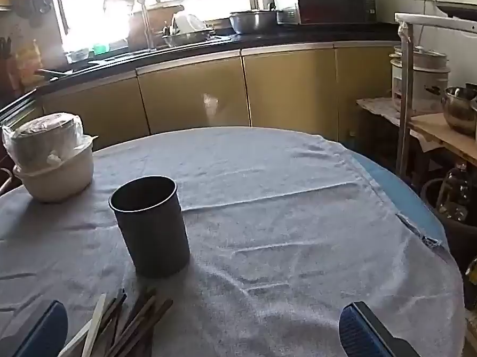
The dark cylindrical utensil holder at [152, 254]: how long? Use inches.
4.8 in
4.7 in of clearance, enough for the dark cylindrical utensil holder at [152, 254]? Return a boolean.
true
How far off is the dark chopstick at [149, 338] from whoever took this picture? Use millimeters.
310 mm
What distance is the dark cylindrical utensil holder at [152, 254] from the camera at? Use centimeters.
36.8 cm
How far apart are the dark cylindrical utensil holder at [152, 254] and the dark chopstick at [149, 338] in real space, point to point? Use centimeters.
9.8 cm
